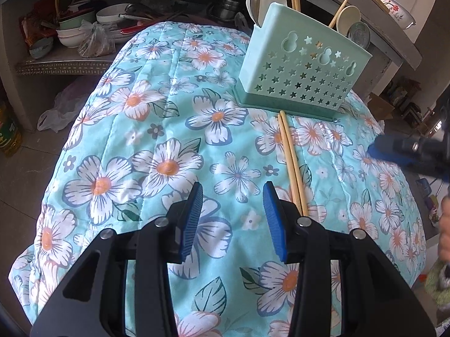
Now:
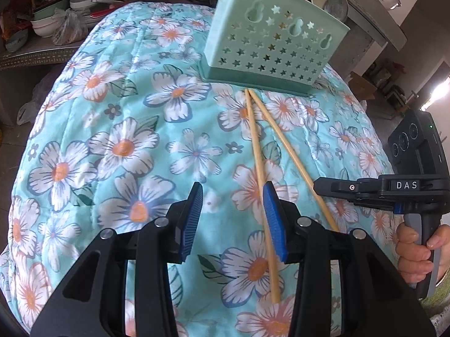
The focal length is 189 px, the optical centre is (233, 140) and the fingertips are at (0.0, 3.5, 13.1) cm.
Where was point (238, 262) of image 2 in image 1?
[275, 275]
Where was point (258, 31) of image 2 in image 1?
[292, 60]
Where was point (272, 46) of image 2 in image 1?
[303, 74]
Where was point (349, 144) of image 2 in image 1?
[370, 166]
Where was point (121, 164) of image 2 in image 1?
[168, 183]
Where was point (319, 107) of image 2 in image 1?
[344, 131]
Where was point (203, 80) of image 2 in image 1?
[239, 104]
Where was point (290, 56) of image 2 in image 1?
[319, 83]
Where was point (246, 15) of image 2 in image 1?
[282, 45]
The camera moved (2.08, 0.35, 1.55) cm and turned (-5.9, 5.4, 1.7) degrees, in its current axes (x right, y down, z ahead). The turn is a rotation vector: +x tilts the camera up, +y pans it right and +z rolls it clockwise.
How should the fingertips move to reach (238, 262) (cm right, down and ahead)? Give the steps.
Same point in image 1: (275, 275)
Lens distortion: too large to triangulate
Depth ~ 12.1 cm
Right of the camera ~ 0.4 cm
Down from the camera ~ 9.3 cm
Offset = (right, down, depth) - fingertips = (0.4, 9.3, 12.1) - (0.0, 3.5, 13.1) = (0.4, 5.8, -1.0) cm
Would the fingertips close on that exact spot? no
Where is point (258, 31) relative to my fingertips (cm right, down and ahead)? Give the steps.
Same point in image 1: (292, 60)
Lens distortion: too large to triangulate
Depth ~ 19.0 cm
Right of the camera ~ 2.9 cm
Down from the camera ~ -12.6 cm
Offset = (right, down, depth) - fingertips = (2.9, -12.6, 19.0) - (0.0, 3.5, 13.1) = (2.9, -16.1, 5.9) cm
Would the fingertips close on that exact spot? no
